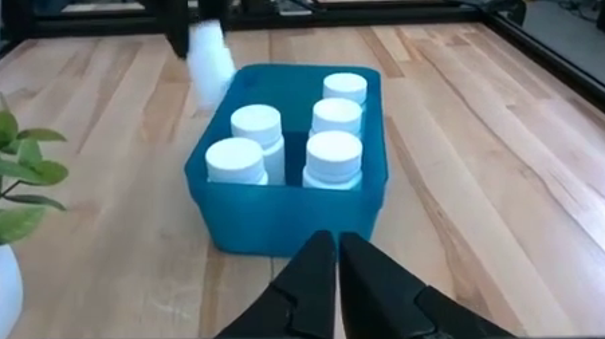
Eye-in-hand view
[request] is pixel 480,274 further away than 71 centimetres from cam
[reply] No
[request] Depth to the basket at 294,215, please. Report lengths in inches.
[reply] Somewhere near 10.5 inches.
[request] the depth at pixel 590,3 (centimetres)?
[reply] It's roughly 365.9 centimetres from the lens.
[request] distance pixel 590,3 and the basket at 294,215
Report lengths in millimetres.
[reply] That's roughly 4418 millimetres.
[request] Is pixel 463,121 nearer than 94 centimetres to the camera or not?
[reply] Yes
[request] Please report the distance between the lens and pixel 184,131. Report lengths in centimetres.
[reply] Somewhere near 44.2 centimetres.
